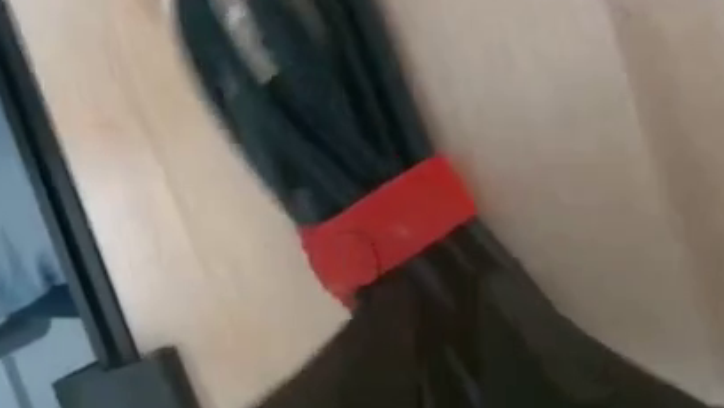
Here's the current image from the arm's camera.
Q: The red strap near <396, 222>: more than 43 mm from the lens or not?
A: Yep
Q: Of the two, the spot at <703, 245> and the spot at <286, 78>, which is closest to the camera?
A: The spot at <703, 245>
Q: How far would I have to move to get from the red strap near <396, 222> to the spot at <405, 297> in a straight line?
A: Roughly 13 mm
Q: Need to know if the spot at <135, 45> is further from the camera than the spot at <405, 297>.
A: Yep
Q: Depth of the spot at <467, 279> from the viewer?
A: Roughly 96 mm
